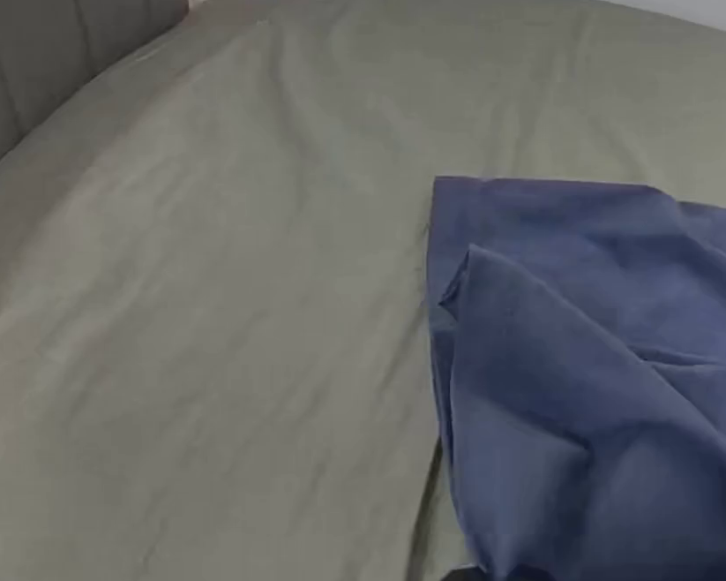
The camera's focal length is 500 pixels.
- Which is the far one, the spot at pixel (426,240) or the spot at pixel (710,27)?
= spot at pixel (710,27)
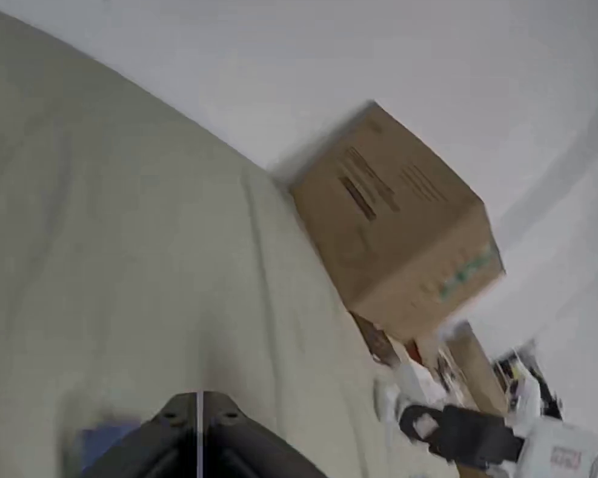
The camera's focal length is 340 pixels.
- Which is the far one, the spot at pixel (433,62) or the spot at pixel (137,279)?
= spot at pixel (433,62)
